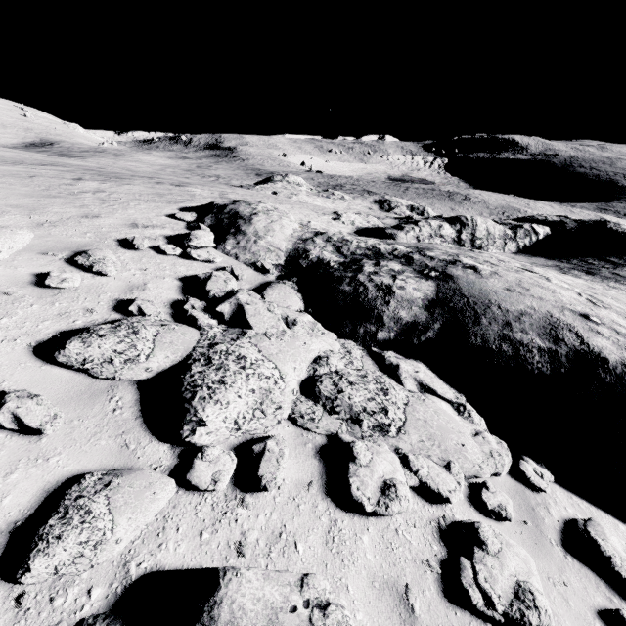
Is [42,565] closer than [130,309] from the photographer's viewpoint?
Yes

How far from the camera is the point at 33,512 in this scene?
2.67 metres

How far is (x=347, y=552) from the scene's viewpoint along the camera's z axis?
3.24m

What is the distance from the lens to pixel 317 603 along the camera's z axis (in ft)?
7.85

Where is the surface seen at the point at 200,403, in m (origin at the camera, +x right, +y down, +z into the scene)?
(-1.36, 1.09, 3.76)

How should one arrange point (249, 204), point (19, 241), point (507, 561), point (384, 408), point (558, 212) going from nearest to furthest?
point (507, 561), point (384, 408), point (19, 241), point (249, 204), point (558, 212)

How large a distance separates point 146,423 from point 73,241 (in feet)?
17.9

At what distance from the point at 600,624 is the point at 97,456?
5.88 m

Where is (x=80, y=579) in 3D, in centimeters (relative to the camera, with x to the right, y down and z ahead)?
(-180, 206, 242)

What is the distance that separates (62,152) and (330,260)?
9724cm

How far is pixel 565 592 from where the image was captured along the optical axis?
375cm

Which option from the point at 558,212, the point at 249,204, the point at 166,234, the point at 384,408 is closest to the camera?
the point at 384,408

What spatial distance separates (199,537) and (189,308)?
382 centimetres

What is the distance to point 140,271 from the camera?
668 centimetres

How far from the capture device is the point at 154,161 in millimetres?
78438

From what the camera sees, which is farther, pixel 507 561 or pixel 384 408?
pixel 384 408

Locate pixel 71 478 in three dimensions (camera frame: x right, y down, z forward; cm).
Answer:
(-229, 158, 298)

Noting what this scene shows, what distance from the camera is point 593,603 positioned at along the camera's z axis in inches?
148

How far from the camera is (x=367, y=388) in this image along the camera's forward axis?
16.5 ft

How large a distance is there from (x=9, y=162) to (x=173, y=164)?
7709 cm

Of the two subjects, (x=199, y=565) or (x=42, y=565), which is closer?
(x=42, y=565)

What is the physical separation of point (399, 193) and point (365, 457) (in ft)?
170

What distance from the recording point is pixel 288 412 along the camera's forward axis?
447 centimetres
